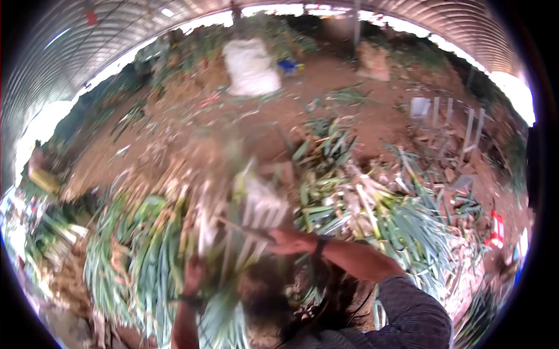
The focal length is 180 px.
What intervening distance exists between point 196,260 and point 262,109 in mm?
1406

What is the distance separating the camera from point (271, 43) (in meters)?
1.936

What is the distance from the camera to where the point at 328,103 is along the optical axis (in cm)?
160.6

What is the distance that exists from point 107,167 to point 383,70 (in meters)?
3.879

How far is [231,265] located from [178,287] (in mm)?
215

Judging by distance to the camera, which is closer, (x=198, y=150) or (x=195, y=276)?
(x=195, y=276)

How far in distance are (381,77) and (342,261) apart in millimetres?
2445

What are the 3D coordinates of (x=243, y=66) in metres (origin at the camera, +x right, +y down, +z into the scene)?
(-0.223, -0.945, 1.474)

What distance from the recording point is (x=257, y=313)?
1.123ft

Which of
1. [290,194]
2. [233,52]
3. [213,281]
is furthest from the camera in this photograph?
[233,52]

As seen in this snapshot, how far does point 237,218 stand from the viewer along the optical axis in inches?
26.95

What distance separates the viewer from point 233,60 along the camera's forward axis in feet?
4.800

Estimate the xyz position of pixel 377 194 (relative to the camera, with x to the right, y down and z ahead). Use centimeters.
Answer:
(59.0, 14.5, 82.0)

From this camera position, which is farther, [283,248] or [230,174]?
[230,174]

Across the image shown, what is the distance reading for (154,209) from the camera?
2.144 ft

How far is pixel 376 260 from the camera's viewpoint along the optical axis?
30.3 cm

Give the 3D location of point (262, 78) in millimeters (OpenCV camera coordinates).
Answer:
(-57, -980, 1781)

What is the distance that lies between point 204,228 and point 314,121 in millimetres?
1223

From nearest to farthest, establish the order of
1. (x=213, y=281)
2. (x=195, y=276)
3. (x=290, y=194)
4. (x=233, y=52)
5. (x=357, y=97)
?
(x=195, y=276)
(x=213, y=281)
(x=290, y=194)
(x=233, y=52)
(x=357, y=97)

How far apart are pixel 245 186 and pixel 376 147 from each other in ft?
3.568

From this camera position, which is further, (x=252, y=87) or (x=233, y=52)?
(x=252, y=87)

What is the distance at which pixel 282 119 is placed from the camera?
1473mm

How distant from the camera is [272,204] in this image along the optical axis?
0.683m
